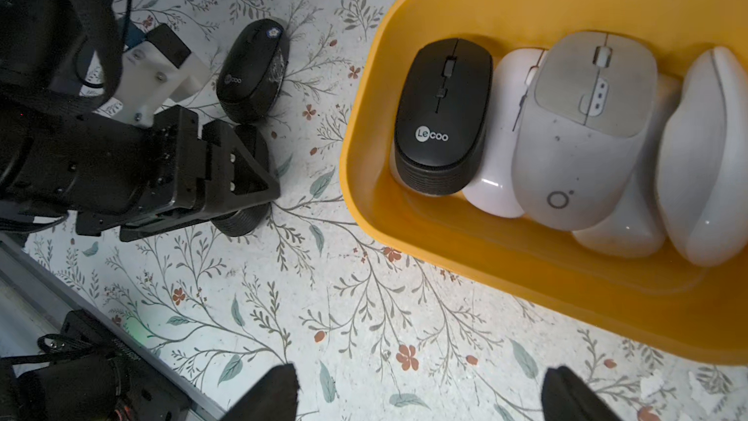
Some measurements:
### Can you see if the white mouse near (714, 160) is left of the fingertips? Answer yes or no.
No.

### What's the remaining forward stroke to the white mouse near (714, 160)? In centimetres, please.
The white mouse near (714, 160): 8.8 cm.

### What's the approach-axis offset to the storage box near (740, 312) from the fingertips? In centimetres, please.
I'd say 6.1 cm.

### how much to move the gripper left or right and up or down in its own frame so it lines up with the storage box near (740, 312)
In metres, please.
It's 0.156 m to the right and 0.034 m down.

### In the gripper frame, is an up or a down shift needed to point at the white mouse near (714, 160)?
Move the gripper up.

